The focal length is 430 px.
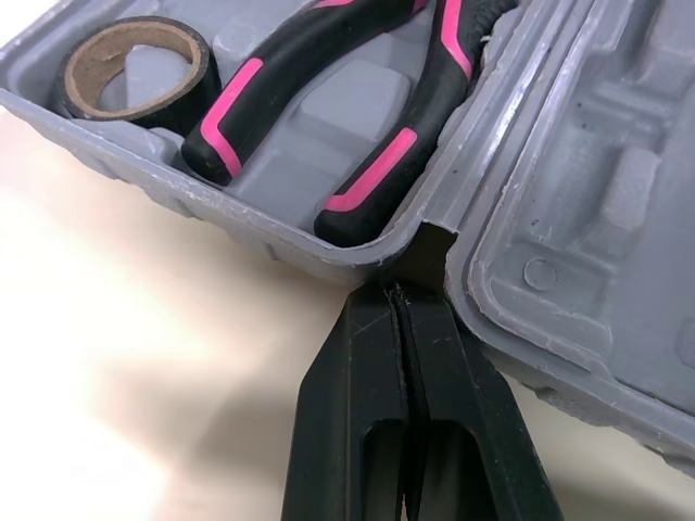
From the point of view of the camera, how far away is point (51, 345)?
98 millimetres

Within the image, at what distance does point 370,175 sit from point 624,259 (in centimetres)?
5.9

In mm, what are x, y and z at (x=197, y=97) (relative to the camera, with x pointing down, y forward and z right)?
(-42, 109, -39)

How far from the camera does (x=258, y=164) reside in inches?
4.16

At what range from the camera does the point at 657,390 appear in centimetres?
8.0

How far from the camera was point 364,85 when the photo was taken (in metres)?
0.12

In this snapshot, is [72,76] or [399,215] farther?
[72,76]

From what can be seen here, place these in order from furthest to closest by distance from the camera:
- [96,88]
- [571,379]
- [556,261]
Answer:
[96,88] > [556,261] > [571,379]

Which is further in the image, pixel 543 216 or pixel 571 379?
pixel 543 216

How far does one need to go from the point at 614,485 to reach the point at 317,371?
0.06 meters

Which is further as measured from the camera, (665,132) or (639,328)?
(665,132)

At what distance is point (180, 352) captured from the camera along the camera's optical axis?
0.317 feet

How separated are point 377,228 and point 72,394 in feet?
0.25

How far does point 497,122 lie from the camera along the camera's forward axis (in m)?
0.09

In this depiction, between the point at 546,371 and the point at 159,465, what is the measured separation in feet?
0.26

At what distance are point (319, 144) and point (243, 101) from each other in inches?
0.82

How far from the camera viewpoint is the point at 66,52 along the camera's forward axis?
0.381ft

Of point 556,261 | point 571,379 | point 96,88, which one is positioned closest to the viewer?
point 571,379

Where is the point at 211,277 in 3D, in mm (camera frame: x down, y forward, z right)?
(4, 102, -33)

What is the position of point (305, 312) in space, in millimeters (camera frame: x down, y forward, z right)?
(12, 96, -10)

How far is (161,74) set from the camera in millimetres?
116

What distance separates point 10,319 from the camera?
0.329 feet

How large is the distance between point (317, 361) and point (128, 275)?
0.06 metres
